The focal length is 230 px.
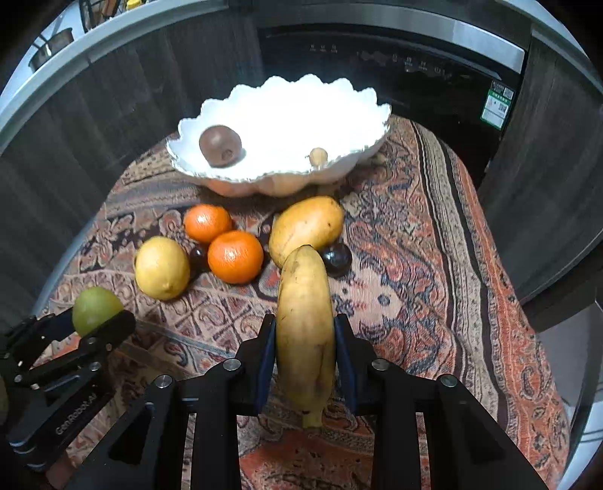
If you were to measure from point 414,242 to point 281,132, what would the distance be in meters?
0.250

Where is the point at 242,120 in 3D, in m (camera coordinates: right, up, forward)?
(-0.101, 0.226, 0.320)

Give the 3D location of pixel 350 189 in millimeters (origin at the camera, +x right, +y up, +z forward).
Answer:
(51, 79, 248)

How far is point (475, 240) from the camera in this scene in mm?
198

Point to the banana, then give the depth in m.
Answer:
(304, 320), 0.103 m

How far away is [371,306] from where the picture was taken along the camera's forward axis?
0.178 m

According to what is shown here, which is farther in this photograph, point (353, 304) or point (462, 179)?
point (462, 179)

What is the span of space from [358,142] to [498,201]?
1.188 ft

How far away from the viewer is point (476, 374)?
0.131m

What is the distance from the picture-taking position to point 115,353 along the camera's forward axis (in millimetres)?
166

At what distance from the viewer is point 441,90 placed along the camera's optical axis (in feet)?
0.922

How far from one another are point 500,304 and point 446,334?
0.076 m

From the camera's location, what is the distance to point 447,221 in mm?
215

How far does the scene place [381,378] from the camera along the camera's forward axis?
0.068 metres

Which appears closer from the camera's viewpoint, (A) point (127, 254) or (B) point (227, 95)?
(A) point (127, 254)

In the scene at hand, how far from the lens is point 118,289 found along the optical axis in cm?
20.7

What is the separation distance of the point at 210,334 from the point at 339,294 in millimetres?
114

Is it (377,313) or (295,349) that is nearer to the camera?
(295,349)
